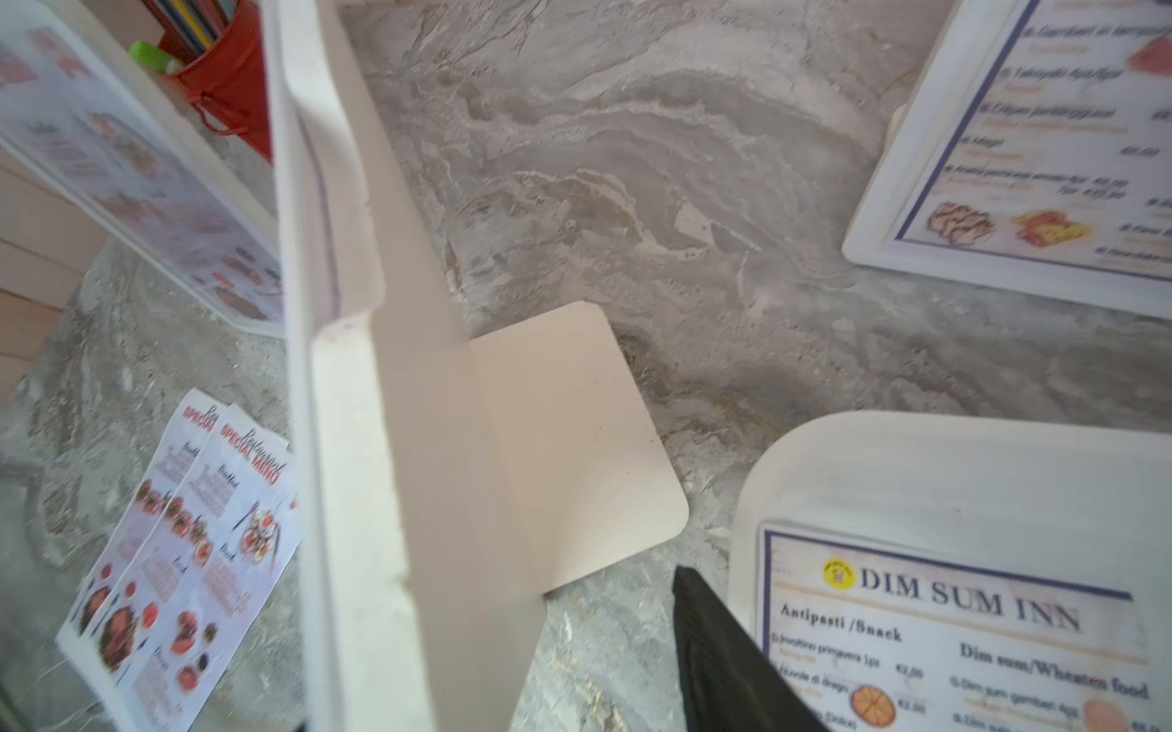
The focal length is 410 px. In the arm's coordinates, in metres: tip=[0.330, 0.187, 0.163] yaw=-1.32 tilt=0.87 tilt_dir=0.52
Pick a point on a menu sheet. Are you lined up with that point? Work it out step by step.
Menu sheet: at (1047, 184)
Spot straight below the gripper: (644, 558)
Offset right in the picture: about 0.191 m
Offset up in the picture: about 0.147 m
Picture right, in the arm's axes = (cos(yaw), sin(yaw)) = (cos(-1.32), sin(-1.32)) = (0.248, -0.969)
Picture up, in the arm's axes = (-sin(yaw), cos(yaw)) = (0.969, 0.248)
Move = offset right * picture right + offset up * picture up = 0.191 * (0.248, -0.969) + 0.147 * (0.969, 0.248) = (0.190, -0.149) m
Target = tip + move = (0.330, 0.187) + (0.190, -0.149) = (0.520, 0.038) m
Length of the move = sqrt(0.190^2 + (-0.149)^2) = 0.241 m
Lined up (within 0.02 m)? 0.241 >= 0.02, so no
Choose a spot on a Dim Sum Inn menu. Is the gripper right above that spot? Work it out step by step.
Dim Sum Inn menu: at (901, 642)
Spot straight below the gripper: (644, 558)
Offset right in the picture: about 0.115 m
Offset up in the picture: about -0.028 m
Picture right, in the arm's axes = (cos(yaw), sin(yaw)) = (cos(-1.32), sin(-1.32)) = (0.248, -0.969)
Picture up, in the arm's axes = (-sin(yaw), cos(yaw)) = (0.969, 0.248)
Move = offset right * picture right + offset up * picture up = 0.115 * (0.248, -0.969) + (-0.028) * (0.969, 0.248) = (0.001, -0.118) m
Target = tip + move = (0.330, 0.187) + (0.001, -0.118) = (0.331, 0.069) m
Length of the move = sqrt(0.001^2 + (-0.118)^2) = 0.118 m
Lined up (within 0.02 m)? 0.118 >= 0.02, so no
